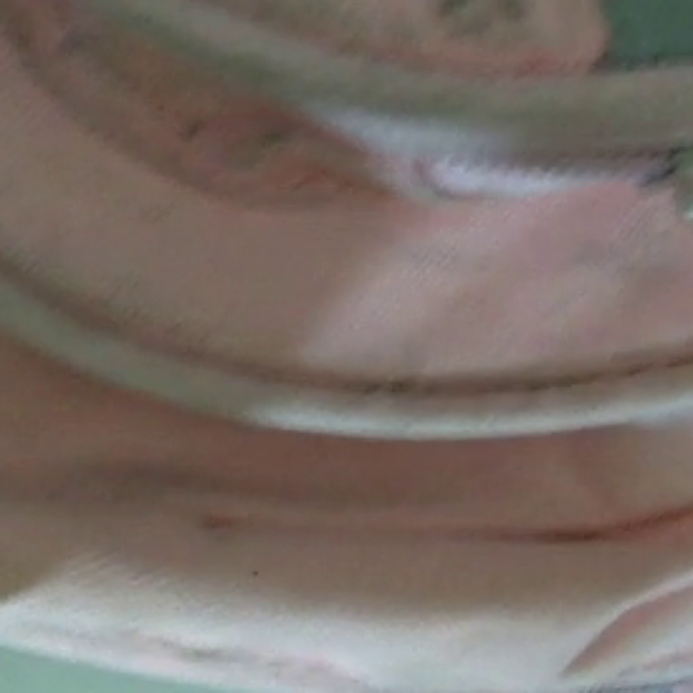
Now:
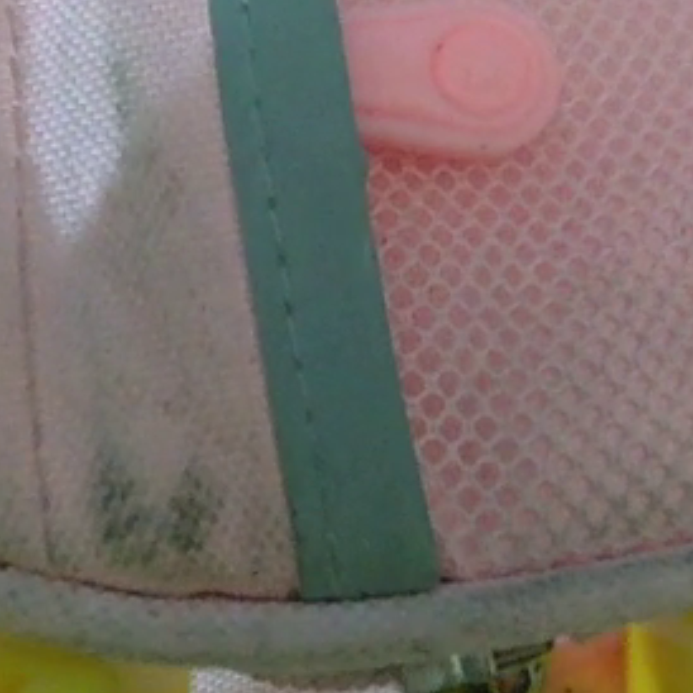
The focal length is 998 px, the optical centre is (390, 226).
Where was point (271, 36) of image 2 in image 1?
out of view
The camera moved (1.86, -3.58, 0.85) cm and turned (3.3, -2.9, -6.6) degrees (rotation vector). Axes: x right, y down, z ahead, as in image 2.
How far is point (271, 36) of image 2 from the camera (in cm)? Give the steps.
Match in image 1: out of view, so can't triangulate
Depth by eye ≈ 7.7 cm
